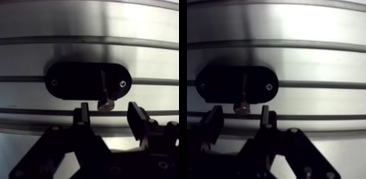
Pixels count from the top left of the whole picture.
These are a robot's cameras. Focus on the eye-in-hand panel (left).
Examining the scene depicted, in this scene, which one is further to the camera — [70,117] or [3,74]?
[70,117]

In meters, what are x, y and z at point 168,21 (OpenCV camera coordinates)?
(0.095, -0.081, 0.193)

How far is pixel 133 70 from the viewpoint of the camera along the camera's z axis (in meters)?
0.22

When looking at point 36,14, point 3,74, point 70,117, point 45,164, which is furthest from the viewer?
point 70,117

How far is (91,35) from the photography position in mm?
199

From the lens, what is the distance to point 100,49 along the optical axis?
207 millimetres

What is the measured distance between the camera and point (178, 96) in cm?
24.2

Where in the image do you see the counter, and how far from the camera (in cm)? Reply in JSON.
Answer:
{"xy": [170, 57], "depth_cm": 21.5}

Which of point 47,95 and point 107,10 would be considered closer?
point 107,10

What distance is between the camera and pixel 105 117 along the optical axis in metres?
0.25

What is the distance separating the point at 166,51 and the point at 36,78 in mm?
167

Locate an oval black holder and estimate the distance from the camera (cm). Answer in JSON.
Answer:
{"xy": [70, 82], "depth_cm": 20.8}

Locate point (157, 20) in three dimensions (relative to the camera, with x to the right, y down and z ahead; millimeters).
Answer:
(81, -81, 193)

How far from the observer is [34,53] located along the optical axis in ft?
0.67

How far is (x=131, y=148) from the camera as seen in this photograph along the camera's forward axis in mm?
266

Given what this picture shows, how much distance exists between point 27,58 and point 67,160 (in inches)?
6.69

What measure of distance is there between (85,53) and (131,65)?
5.7 cm

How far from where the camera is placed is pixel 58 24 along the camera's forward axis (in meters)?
0.19

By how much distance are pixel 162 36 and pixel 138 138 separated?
12.7 cm
